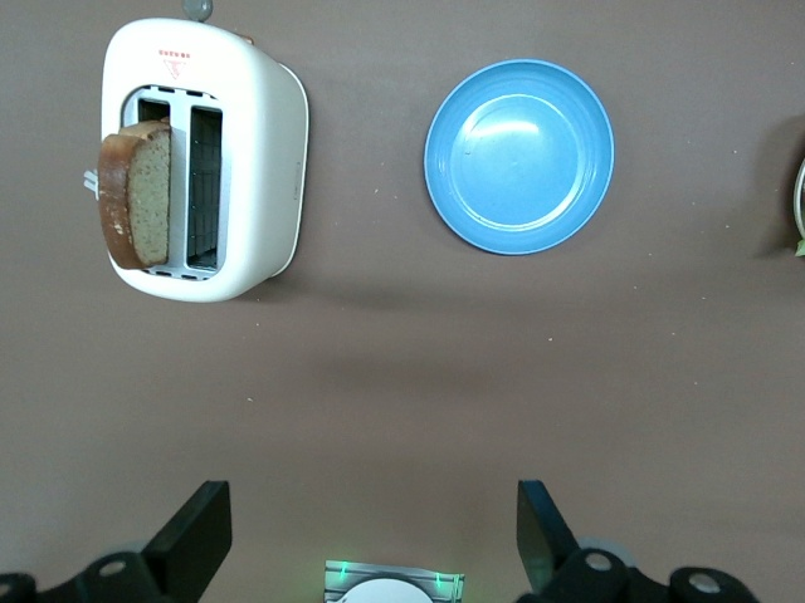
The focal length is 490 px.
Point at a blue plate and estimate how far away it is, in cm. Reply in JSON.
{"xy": [521, 143], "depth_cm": 52.2}
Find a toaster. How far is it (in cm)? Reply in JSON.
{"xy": [233, 103], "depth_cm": 37.3}
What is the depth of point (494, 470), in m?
0.636
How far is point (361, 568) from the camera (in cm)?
68.1
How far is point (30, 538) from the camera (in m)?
0.678
